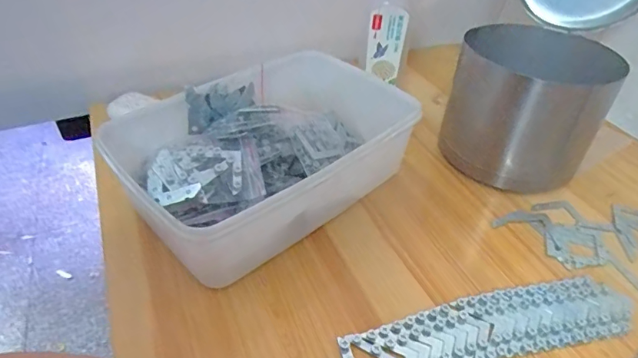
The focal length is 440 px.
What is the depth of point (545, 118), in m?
0.402
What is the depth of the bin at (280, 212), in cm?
42.6
